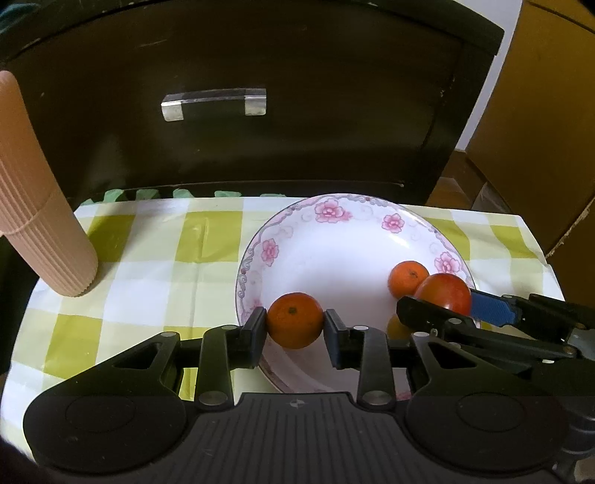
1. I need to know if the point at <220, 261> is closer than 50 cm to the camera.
yes
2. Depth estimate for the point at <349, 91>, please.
22.6 cm
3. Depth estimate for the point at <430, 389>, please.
6.0 cm
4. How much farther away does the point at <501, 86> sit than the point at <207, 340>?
44.6 cm
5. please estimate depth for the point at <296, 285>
21.0 cm
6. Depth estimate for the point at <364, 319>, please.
20.1 cm
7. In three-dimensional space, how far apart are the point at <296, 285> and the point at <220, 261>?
6.7 cm
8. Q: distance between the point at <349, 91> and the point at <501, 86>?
71.8 cm
